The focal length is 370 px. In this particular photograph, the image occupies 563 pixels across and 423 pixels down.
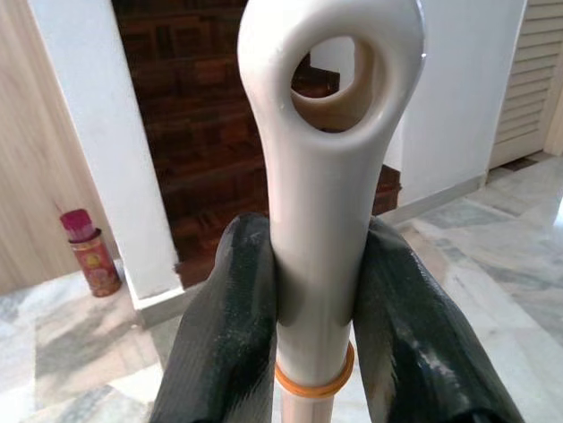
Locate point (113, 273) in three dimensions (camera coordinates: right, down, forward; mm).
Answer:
(-556, 206, 1207)

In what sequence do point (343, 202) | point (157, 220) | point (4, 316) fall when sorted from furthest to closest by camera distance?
point (4, 316) > point (157, 220) > point (343, 202)

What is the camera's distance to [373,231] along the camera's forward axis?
0.082 metres

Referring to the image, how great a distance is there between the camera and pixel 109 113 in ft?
2.649

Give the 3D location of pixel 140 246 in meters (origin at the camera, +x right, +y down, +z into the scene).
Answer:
(-0.370, 0.090, 0.958)

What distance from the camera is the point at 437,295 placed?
0.066 m

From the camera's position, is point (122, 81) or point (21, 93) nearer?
point (122, 81)

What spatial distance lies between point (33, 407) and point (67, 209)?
60.6cm

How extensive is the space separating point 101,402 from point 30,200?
0.687m

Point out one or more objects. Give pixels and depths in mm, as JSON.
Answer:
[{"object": "broom handle", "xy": [323, 176], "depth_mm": 63}]

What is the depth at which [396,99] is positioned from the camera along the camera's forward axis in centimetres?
6.2

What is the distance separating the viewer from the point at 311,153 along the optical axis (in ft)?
0.205

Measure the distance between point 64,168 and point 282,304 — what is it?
1.308m

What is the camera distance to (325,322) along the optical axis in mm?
85

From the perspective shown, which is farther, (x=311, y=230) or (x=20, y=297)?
(x=20, y=297)

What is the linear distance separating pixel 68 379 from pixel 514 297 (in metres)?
1.257

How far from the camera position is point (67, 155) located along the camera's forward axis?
45.81 inches

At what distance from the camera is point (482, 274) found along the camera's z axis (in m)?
1.142
